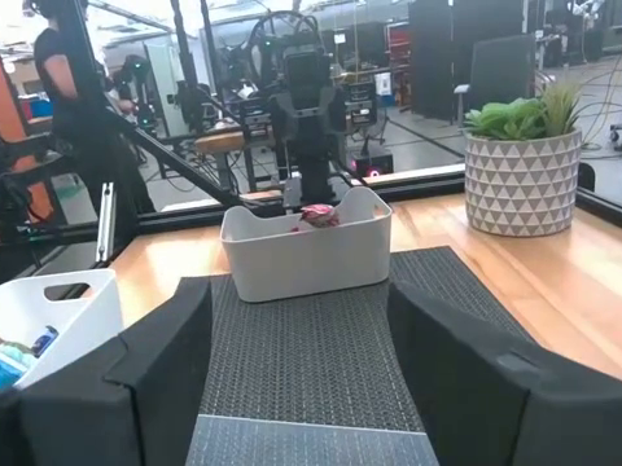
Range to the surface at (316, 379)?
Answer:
Roughly 0.356 m
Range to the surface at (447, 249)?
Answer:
Roughly 0.559 m
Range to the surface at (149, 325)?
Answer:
Roughly 0.075 m
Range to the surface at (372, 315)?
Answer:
Roughly 0.438 m
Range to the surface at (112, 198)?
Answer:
Roughly 0.719 m
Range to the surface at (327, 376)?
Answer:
Roughly 0.358 m
